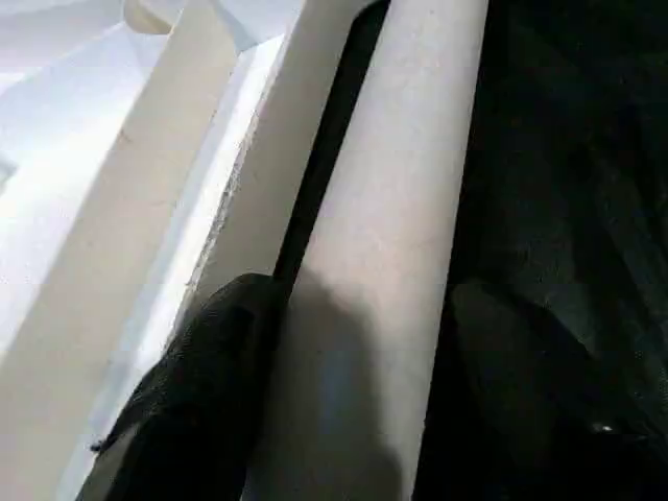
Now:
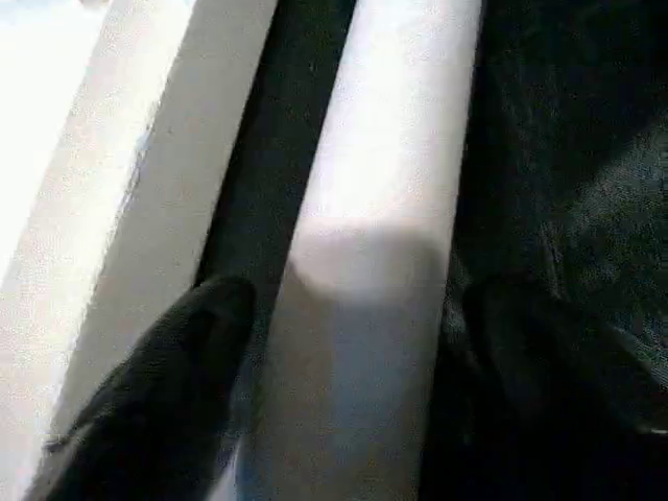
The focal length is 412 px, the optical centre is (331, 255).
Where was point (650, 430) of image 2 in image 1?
on the gripper
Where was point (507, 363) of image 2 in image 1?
on the gripper
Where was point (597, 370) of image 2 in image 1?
on the gripper
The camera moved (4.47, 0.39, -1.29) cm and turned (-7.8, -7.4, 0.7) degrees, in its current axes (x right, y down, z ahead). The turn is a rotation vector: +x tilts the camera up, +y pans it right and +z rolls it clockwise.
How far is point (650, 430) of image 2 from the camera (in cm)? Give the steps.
In image 1: it moves with the camera, so can't triangulate
Depth ~ 5.4 cm
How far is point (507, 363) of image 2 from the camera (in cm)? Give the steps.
In image 1: it moves with the camera, so can't triangulate
Depth ~ 7.8 cm
